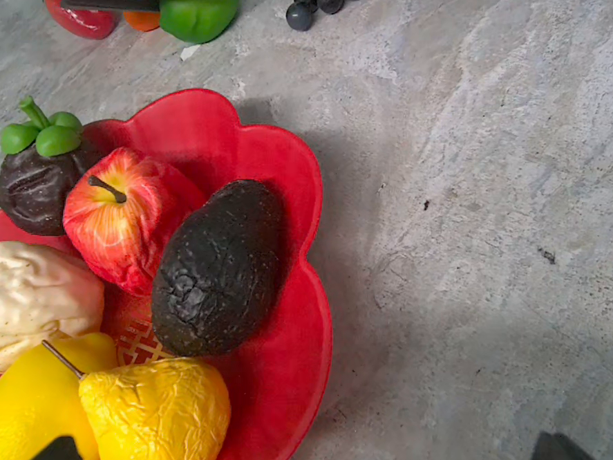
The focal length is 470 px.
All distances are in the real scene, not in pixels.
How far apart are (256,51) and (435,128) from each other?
16.2 centimetres

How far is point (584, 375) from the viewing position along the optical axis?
0.184 metres

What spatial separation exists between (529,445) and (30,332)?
23.1 cm

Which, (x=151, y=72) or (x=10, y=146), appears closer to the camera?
(x=10, y=146)

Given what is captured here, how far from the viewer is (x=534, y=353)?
0.634 feet

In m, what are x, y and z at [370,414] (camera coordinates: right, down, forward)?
(0.027, 0.073, 0.207)

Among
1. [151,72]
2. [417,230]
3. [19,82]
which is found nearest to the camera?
[417,230]

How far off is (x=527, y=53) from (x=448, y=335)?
157mm

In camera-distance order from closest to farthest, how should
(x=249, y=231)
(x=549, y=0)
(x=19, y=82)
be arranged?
(x=249, y=231)
(x=549, y=0)
(x=19, y=82)

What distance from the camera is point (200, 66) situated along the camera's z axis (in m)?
0.368

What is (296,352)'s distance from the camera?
20.0 cm

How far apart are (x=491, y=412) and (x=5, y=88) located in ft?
1.743

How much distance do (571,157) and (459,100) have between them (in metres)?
0.065

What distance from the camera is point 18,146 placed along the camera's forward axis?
249 mm

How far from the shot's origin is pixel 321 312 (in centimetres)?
17.9

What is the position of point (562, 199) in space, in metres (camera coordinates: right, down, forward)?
(0.118, -0.014, 0.215)

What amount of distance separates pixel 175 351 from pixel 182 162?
11.8 centimetres

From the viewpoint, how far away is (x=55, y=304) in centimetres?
24.2

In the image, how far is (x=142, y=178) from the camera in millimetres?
229

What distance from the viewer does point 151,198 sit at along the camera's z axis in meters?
0.226

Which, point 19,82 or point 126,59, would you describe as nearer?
point 126,59

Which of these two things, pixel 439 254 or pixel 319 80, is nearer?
pixel 439 254

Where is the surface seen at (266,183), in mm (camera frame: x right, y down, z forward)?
(-21, -24, 248)
